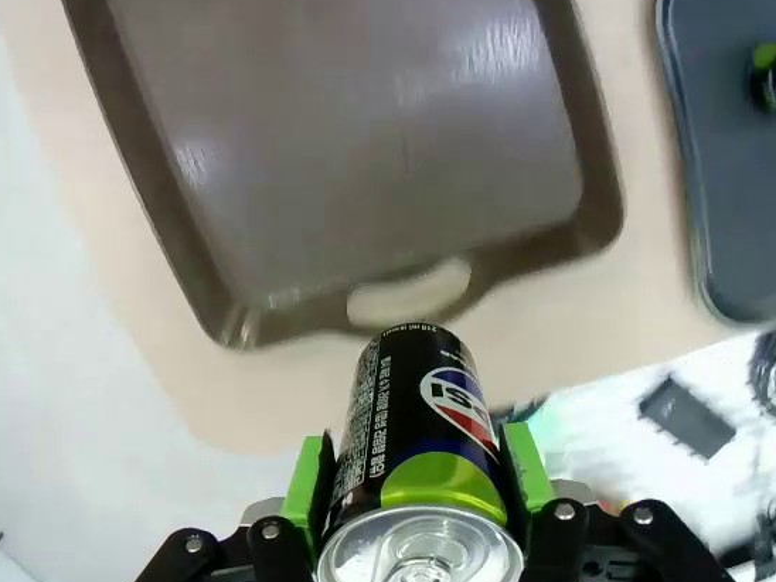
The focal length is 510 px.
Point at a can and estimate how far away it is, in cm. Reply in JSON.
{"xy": [418, 547], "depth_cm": 10.5}
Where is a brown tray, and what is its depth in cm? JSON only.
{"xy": [340, 126], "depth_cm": 29.2}
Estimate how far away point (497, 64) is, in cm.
26.6
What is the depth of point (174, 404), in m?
0.419
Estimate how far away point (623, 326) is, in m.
0.345
